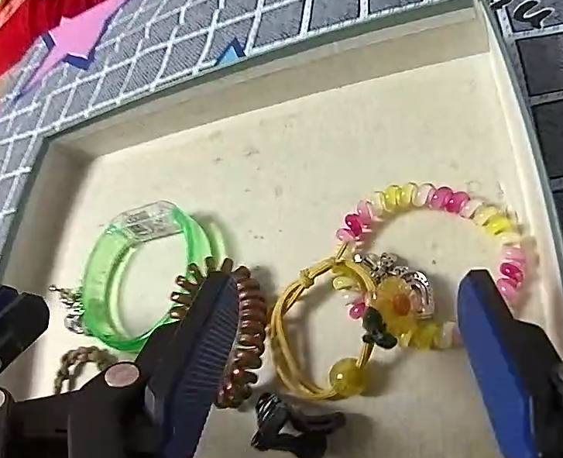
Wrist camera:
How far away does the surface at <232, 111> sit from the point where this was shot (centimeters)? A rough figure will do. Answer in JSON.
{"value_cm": 26}
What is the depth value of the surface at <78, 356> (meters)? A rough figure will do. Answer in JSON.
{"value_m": 0.23}
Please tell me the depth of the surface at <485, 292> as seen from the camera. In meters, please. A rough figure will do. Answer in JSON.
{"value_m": 0.10}
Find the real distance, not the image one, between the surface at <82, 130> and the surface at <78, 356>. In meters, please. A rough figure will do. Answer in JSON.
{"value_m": 0.14}
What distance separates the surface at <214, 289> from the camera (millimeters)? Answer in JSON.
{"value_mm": 114}
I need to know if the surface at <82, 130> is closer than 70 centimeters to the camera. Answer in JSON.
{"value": true}
